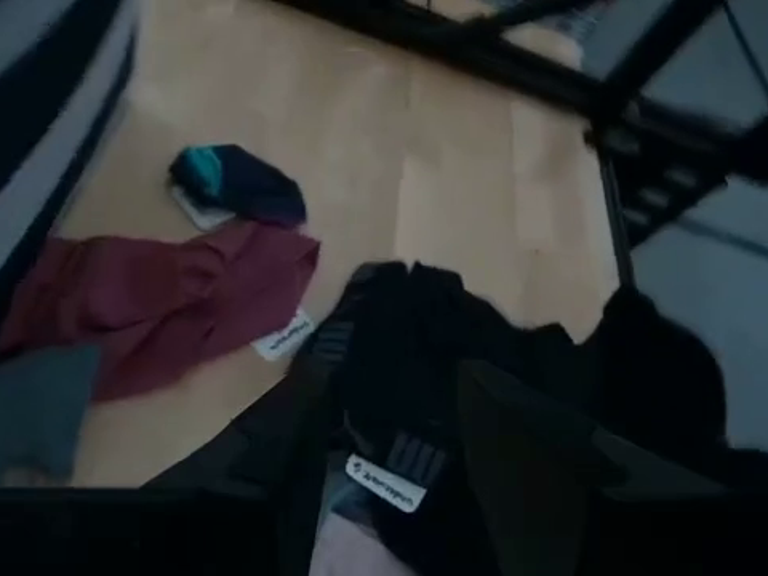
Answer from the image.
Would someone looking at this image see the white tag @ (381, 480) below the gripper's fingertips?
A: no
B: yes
B
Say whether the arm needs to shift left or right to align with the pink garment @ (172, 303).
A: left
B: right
A
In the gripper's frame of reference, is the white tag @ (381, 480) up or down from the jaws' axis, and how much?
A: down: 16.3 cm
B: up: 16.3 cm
A
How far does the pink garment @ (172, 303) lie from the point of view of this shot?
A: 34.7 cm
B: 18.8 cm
A
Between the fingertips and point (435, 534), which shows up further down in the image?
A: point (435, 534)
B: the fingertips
A
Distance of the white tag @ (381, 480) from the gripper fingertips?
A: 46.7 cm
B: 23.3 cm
B
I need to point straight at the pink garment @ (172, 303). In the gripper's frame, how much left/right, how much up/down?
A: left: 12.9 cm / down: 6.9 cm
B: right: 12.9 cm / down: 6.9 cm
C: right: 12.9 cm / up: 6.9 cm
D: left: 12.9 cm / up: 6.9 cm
A
